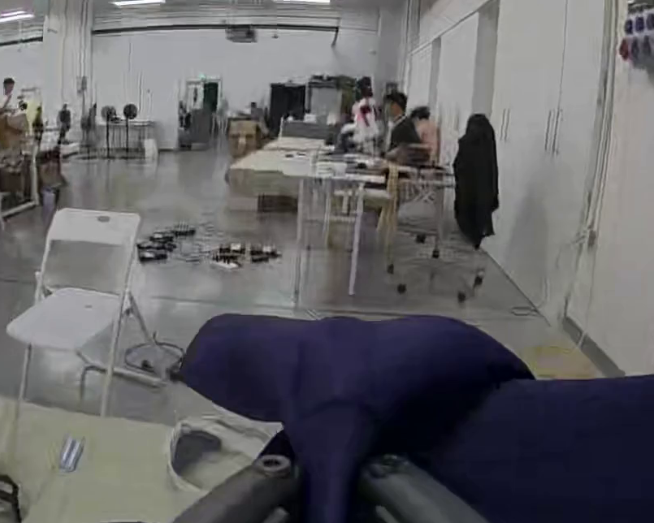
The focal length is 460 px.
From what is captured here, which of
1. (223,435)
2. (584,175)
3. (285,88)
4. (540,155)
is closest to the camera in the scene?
(223,435)

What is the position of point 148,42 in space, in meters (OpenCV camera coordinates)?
(-2.412, -2.930, 5.470)

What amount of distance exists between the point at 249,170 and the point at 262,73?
6.273ft

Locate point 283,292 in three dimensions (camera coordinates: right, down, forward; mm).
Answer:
(-274, 196, 2872)

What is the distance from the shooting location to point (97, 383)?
71.67 inches

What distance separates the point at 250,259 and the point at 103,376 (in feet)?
5.482

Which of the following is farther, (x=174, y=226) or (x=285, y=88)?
(x=285, y=88)

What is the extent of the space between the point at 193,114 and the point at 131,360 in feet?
14.994

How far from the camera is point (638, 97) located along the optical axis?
1747 mm

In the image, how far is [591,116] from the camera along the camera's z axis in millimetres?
2174

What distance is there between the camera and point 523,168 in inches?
123.35

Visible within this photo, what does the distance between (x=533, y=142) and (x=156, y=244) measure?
2.948 metres

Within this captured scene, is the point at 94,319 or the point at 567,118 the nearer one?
the point at 94,319

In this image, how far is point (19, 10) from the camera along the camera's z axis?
16.888 ft

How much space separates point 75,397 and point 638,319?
8.102ft

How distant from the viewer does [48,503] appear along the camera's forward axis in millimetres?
665

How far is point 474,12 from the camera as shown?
422.8 centimetres

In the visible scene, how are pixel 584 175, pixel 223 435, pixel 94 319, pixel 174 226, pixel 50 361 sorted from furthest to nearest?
pixel 174 226 → pixel 584 175 → pixel 50 361 → pixel 94 319 → pixel 223 435

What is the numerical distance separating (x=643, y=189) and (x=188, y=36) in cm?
562.0

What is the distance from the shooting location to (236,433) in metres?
0.789

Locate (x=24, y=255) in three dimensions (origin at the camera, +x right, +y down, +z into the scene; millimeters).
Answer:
(-2449, -33, 3242)

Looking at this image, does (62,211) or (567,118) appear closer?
(62,211)

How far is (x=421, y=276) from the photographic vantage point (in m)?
3.242
